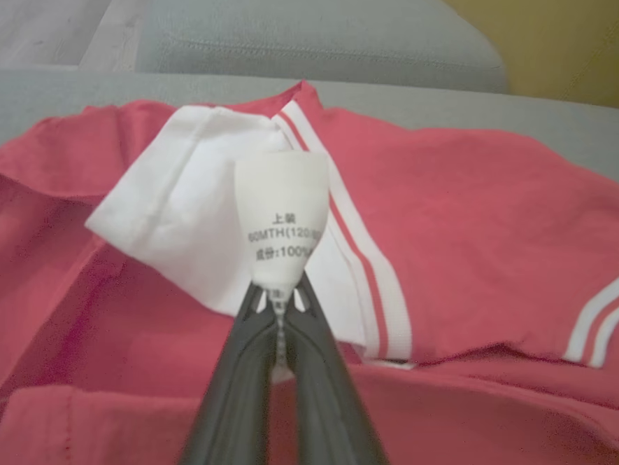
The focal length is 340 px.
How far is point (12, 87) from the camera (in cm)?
23.7
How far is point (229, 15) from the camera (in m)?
0.430
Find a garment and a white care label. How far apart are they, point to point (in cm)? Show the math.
Garment: at (538, 286), depth ~ 14.6 cm
White care label: at (280, 178), depth ~ 8.6 cm
Offset in the image plane ~ 11.9 cm
Depth offset = 14.6 - 8.6 = 6.0 cm
Distance = sqrt(offset in the image plane**2 + depth offset**2) = sqrt(11.9**2 + 6.0**2) = 13.3 cm
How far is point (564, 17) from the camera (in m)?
0.472
